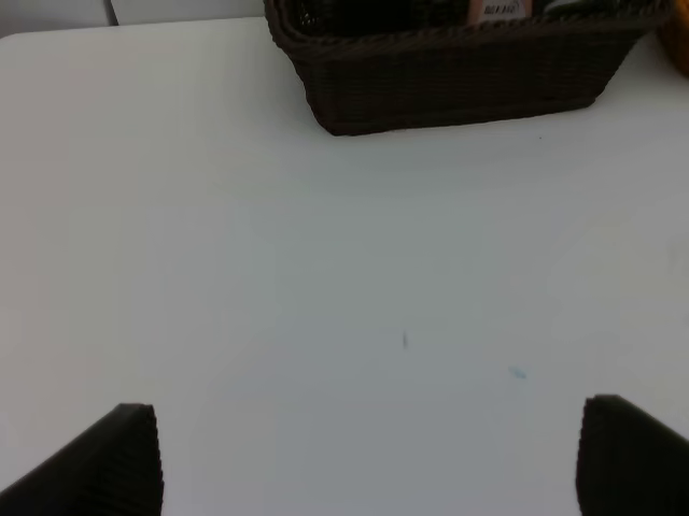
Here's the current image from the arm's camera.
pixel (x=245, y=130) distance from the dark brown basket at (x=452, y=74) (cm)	17
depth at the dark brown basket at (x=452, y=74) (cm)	49
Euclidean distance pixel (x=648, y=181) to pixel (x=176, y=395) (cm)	38
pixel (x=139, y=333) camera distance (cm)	43
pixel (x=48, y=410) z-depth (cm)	39
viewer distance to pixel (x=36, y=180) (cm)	51
